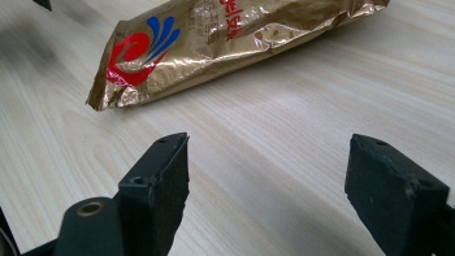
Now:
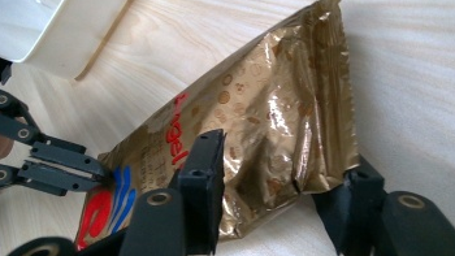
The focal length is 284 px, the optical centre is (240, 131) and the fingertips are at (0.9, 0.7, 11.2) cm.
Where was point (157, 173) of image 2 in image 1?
[208, 21]
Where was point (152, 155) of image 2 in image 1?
[203, 10]
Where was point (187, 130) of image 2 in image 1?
out of view
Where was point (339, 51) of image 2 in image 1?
out of view
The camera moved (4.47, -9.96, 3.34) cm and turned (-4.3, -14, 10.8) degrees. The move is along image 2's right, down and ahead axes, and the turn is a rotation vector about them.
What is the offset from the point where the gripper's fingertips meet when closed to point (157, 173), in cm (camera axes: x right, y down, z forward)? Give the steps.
Match in image 1: (208, 21)
Lens distortion: small
With the camera's turn undone = (208, 21) rotated by (4.3, 14, -10.8) degrees = (255, -2)
Shift in y = -2 - 173 = -175 px
Pixels from centre = -2 - 131 = -133 px
Depth = (focal length * move down - pixels from centre * move ahead) / shift = (284 * (-9.96) - (-133) * 3.34) / (-175) = (-2828.64 - (-444.22)) / (-175) = -2384.42 / (-175) = 13.6 cm
Right of the camera = (x - centre x) * depth / focal length = (157 - 240) * 13.6 / 284 = -4.0 cm
Down from the camera = (y - centre y) * depth / focal length = (173 - 131) * 13.6 / 284 = 2.0 cm
Offset = (right, down, depth) - fingertips = (-4.0, 2.0, 13.6) - (0.9, 0.7, 11.2) = (-4.9, 1.3, 2.4) cm
Would the fingertips close on that exact spot? no
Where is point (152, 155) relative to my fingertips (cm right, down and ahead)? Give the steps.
Match in image 1: (203, 10)
Lens distortion: small
With the camera's turn undone = (203, 10) rotated by (4.3, 14, -10.8) degrees = (248, -12)
Shift in y = -12 - 155 = -167 px
Pixels from centre = -12 - 131 = -143 px
Depth = (focal length * move down - pixels from centre * move ahead) / shift = (284 * (-9.96) - (-143) * 3.34) / (-167) = (-2828.64 - (-477.62)) / (-167) = -2351.02 / (-167) = 14.1 cm
Right of the camera = (x - centre x) * depth / focal length = (152 - 240) * 14.1 / 284 = -4.4 cm
Down from the camera = (y - centre y) * depth / focal length = (155 - 131) * 14.1 / 284 = 1.2 cm
Offset = (right, down, depth) - fingertips = (-4.4, 1.2, 14.1) - (0.9, 0.7, 11.2) = (-5.3, 0.5, 2.9) cm
Would the fingertips close on that exact spot? no
